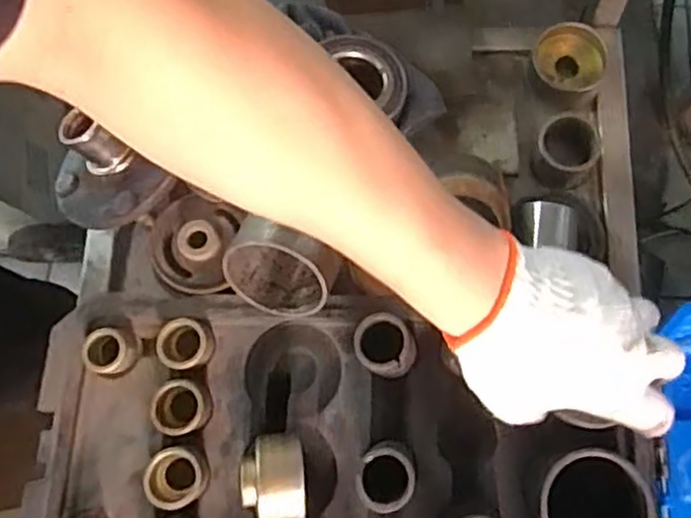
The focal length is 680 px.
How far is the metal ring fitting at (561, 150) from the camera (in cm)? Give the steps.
Edge pixels: (567, 112), (567, 189)
Physical size ≈ 6.3 cm
Size in the image = 189 − 112 = 77 px
Distance = focal length × physical size ÷ size in the image = 680 × 6.3 ÷ 77 = 55.6 cm
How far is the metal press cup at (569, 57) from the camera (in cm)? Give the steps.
Edge pixels: (531, 57), (606, 57)
Physical size ≈ 6.3 cm
Size in the image = 606 − 531 = 75 px
Distance = focal length × physical size ÷ size in the image = 680 × 6.3 ÷ 75 = 57.1 cm
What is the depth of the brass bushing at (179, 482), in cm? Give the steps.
Edge pixels: (142, 478), (208, 478)
Physical size ≈ 4.4 cm
Size in the image = 208 − 142 = 66 px
Distance = focal length × physical size ÷ size in the image = 680 × 4.4 ÷ 66 = 45.3 cm
